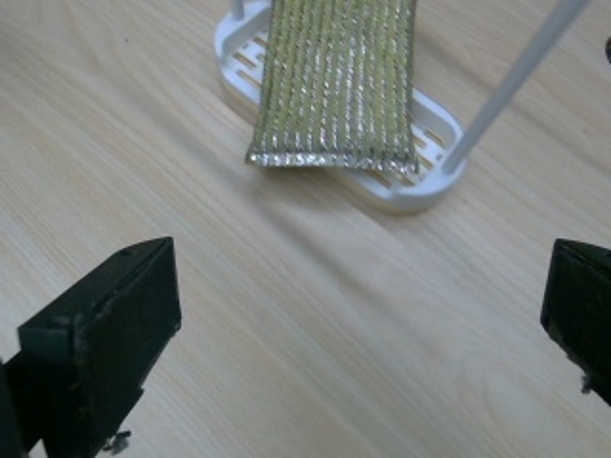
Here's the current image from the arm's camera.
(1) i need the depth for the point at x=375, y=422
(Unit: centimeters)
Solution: ~20.2 centimeters
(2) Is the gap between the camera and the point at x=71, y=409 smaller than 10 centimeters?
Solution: Yes
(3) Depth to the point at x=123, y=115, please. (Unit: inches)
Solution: ~10.1 inches
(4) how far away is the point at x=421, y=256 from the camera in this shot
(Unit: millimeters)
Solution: ~231 millimeters
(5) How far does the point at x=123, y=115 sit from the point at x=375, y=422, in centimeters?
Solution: ~22.6 centimeters
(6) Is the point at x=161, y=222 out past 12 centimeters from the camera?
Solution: Yes
